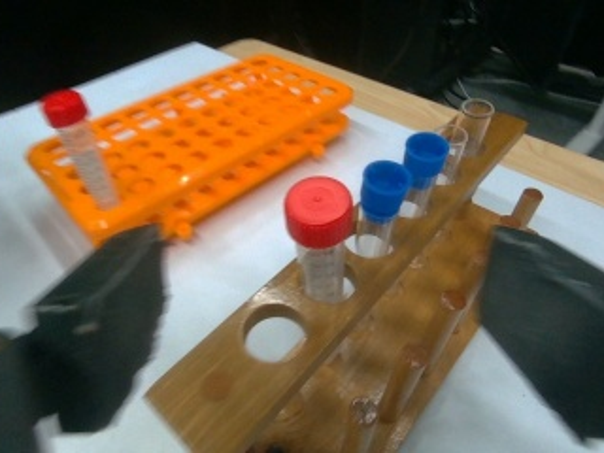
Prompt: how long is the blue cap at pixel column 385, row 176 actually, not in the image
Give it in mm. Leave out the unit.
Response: 21

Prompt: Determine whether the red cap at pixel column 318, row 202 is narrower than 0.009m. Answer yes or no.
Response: No.

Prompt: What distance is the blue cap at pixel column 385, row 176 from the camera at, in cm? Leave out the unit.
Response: 14.3

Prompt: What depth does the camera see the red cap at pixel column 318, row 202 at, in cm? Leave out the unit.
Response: 12.2

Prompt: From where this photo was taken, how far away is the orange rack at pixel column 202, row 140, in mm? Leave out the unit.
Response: 303

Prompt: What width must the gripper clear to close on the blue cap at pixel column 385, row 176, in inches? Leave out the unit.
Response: 0.6

